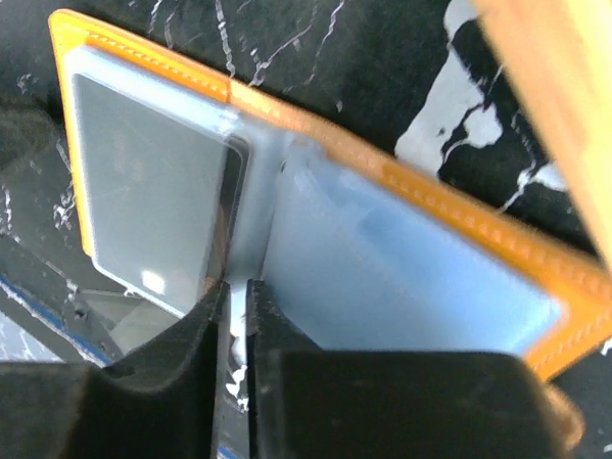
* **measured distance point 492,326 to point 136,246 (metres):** 0.113
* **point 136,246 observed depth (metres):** 0.151
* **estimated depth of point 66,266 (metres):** 0.219
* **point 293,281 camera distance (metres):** 0.129
